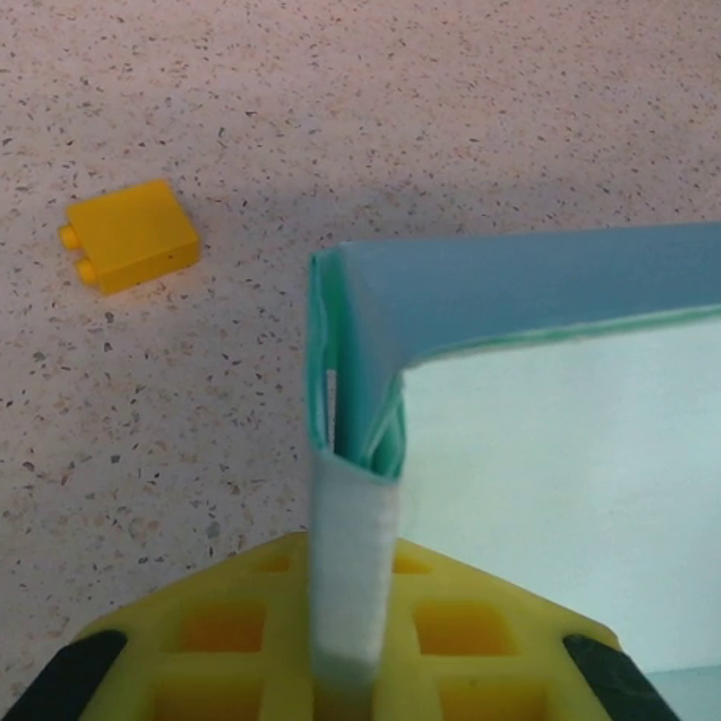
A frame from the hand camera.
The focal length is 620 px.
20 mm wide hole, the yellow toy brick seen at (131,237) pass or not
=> No.
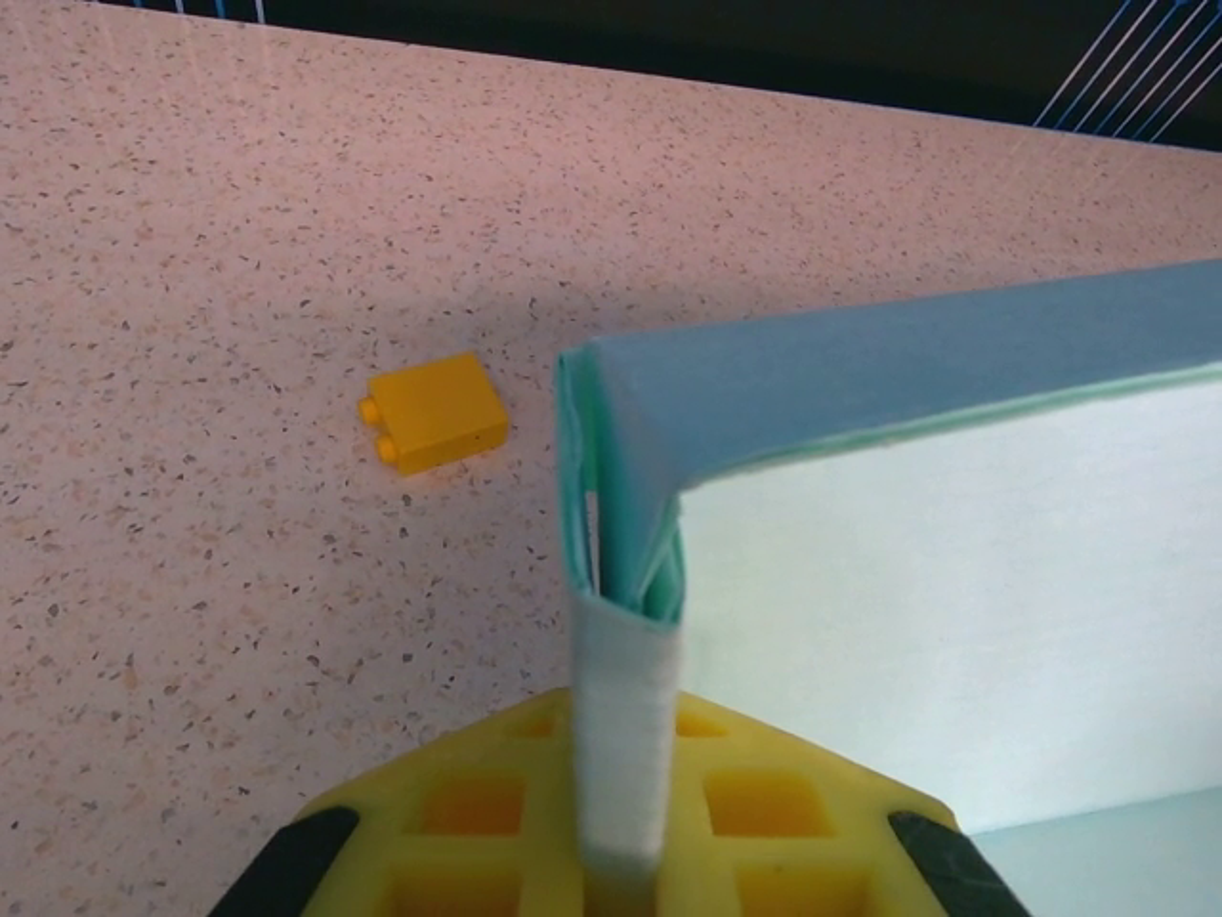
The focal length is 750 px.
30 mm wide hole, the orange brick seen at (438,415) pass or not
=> No.
